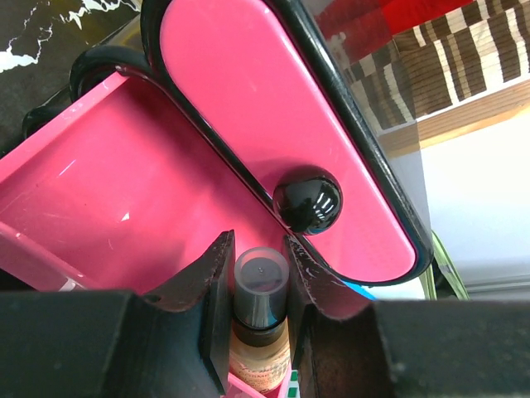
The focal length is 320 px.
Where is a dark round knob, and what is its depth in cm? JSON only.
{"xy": [308, 195], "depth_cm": 13.5}
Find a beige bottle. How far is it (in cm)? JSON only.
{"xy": [260, 352], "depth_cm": 12.9}
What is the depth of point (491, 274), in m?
0.884
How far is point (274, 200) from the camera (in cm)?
14.4
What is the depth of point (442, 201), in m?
0.733
